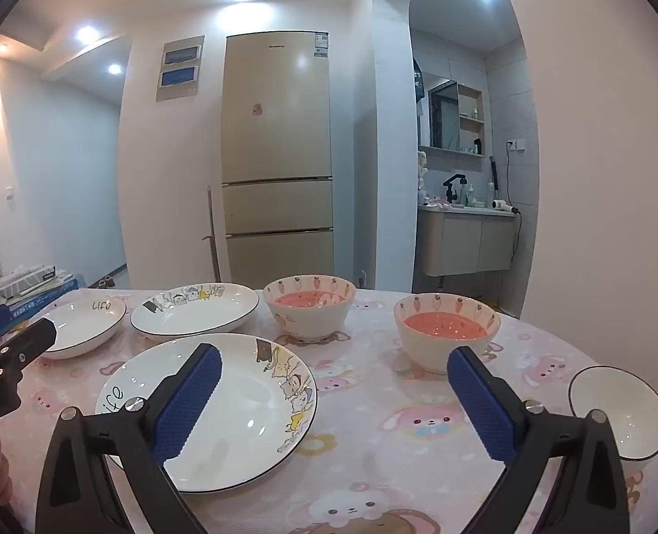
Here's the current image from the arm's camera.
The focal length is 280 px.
Compute the norm of the vector from the spot at (361, 257) to the spot at (432, 286). In metres, please. A rough figure will do. Leave out the unit.
0.7
Distance from camera: which is greater, the spot at (361, 257) or the spot at (432, 286)?
spot at (432, 286)
I want to know how far the spot at (375, 213) is from the spot at (363, 132). In metres, please. A rough figure will do. Leave out the unit.
0.5
Give me the range from the camera to the spot at (375, 213). In metres, please. A rough figure will do. Leave out the unit.
1.5
What is the distance between the camera and the spot at (363, 132) (metres)? A rough figure will do. Leave out the unit.
1.5
Compared with the spot at (392, 44), is the spot at (326, 432) closer to the camera?
yes
